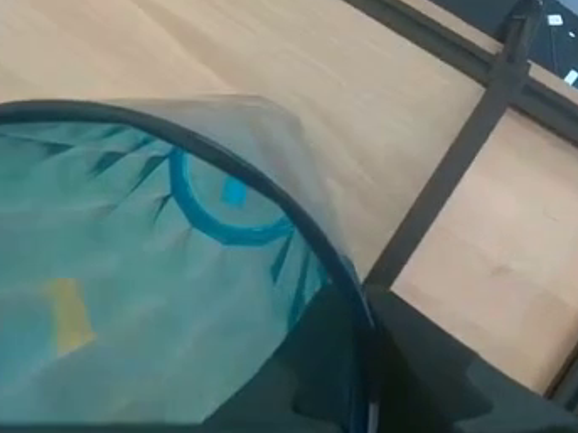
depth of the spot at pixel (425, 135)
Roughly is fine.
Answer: 261 mm
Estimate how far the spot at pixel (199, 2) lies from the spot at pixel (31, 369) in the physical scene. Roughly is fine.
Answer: 197 mm
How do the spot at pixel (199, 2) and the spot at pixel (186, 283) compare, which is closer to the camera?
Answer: the spot at pixel (186, 283)
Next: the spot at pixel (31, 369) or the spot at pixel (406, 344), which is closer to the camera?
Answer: the spot at pixel (406, 344)
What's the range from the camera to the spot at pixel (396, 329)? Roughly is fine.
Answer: 86 mm
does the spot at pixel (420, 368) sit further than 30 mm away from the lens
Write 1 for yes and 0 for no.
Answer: 1
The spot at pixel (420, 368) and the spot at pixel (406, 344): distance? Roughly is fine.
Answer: 8 mm
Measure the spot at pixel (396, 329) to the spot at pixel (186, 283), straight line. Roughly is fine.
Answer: 92 mm
